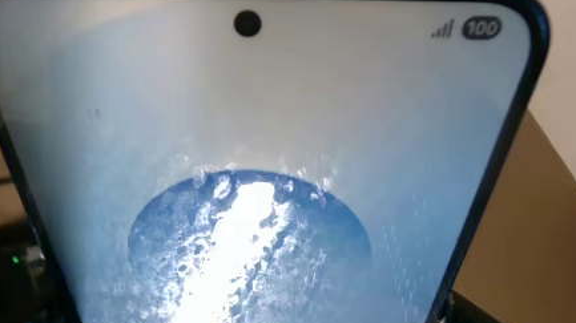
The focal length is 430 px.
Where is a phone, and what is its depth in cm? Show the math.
Pixel: (254, 117)
Edge pixels: (15, 180), (494, 183)
Size in pixels = sqrt((494 - 15)**2 + (183 - 180)**2) = 479 px
Real size ~ 7.9 cm
Depth = focal length * real size / size in pixels = 430 * 7.9 / 479 = 7.1 cm
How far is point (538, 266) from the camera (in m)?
0.815
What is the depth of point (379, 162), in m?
0.068
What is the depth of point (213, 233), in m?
0.077
